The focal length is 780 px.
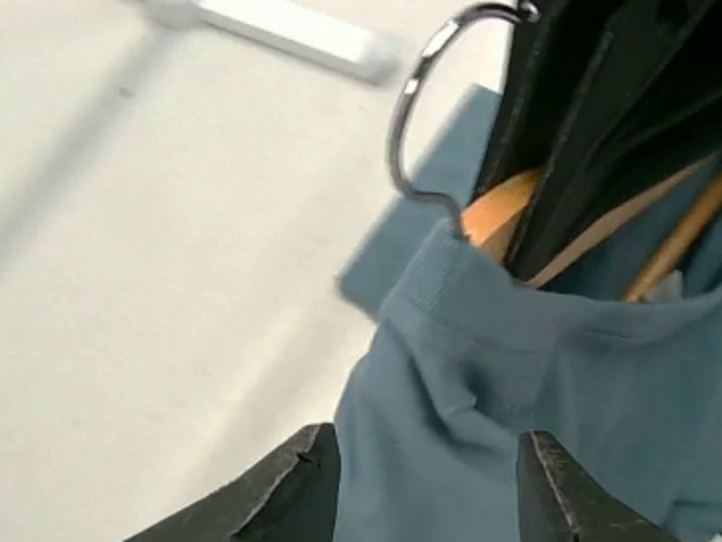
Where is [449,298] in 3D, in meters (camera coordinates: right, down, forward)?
(0.023, 0.007, 0.201)

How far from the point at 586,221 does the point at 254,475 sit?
13.5 centimetres

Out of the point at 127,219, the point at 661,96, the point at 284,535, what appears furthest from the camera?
the point at 127,219

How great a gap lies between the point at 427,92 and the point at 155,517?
345mm

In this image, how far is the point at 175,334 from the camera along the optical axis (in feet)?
1.718

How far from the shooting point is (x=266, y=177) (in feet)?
1.866

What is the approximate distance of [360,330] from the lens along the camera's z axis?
0.506 meters

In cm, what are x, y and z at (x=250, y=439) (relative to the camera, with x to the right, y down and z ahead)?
(-6.7, 10.4, 48.3)

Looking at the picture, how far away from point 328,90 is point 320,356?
0.209 m

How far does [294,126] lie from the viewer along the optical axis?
586 millimetres

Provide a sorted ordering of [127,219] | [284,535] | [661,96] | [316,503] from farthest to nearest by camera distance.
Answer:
1. [127,219]
2. [661,96]
3. [316,503]
4. [284,535]

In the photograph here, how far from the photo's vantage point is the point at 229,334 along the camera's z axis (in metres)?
0.518

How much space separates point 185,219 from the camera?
1.847 feet

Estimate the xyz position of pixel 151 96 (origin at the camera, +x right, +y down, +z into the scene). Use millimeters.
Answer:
(-153, -128, 616)

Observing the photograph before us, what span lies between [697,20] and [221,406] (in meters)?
0.393

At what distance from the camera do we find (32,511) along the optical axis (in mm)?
484

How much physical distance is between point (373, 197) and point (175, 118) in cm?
16.6

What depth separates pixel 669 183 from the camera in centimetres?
22.2

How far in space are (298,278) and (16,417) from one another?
0.199 metres

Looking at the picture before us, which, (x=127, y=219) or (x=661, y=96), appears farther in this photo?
(x=127, y=219)

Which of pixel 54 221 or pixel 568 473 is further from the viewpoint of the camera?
pixel 54 221

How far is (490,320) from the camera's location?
213 mm

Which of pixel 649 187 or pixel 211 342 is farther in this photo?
pixel 211 342
